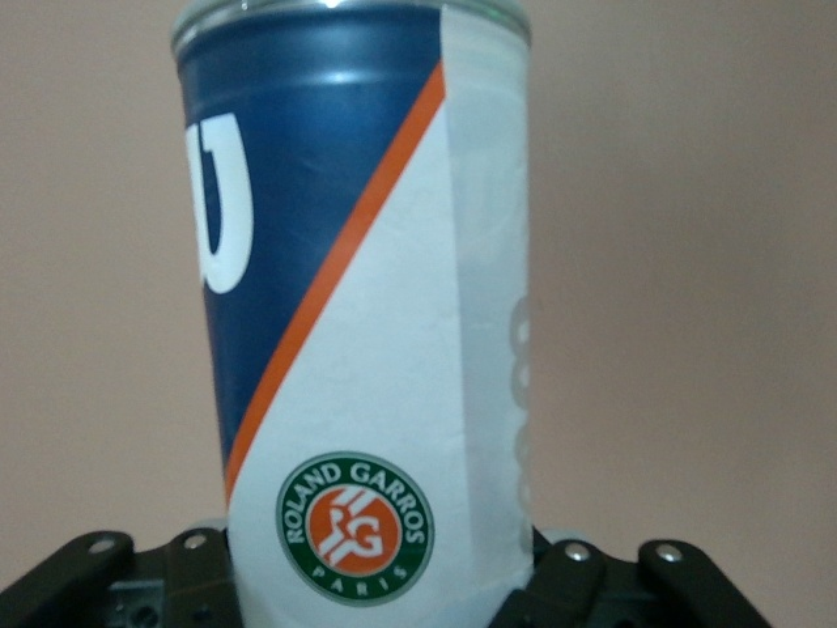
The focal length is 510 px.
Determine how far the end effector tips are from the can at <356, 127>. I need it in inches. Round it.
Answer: 5 in
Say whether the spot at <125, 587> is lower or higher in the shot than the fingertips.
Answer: lower
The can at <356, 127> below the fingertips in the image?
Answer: no
